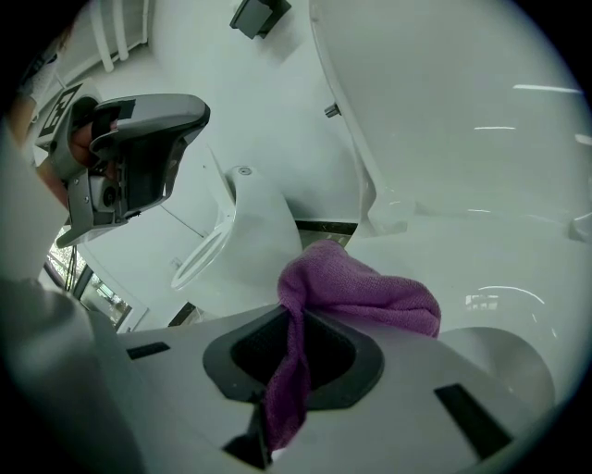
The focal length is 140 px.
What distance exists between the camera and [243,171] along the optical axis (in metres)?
0.508

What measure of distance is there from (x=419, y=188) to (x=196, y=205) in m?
1.345

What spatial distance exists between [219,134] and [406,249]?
1318 millimetres

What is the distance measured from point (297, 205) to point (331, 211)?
0.279 metres

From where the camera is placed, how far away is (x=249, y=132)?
0.686 meters

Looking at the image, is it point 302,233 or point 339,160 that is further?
point 302,233

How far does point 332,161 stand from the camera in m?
0.529

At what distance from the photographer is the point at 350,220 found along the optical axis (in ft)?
2.340

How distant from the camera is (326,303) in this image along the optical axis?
100 millimetres

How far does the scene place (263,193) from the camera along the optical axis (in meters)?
0.531

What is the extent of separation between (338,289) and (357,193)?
1.859 feet

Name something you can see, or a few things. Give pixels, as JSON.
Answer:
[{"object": "toilet seat", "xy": [500, 302]}]

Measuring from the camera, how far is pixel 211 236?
2.314 feet

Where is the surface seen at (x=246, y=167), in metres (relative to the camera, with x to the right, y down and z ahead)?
(-0.212, -0.292, 0.528)

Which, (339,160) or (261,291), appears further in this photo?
(261,291)

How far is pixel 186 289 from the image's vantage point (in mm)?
434

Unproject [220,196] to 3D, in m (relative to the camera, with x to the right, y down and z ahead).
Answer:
(-0.386, -0.203, 0.637)

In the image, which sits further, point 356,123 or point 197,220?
point 197,220
